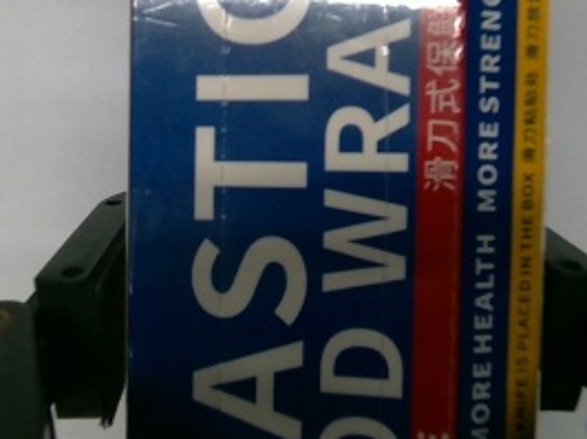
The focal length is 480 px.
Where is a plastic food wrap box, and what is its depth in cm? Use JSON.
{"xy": [340, 47], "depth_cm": 5.6}
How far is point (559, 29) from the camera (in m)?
0.111
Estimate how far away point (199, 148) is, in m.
0.058
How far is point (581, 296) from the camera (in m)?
0.061
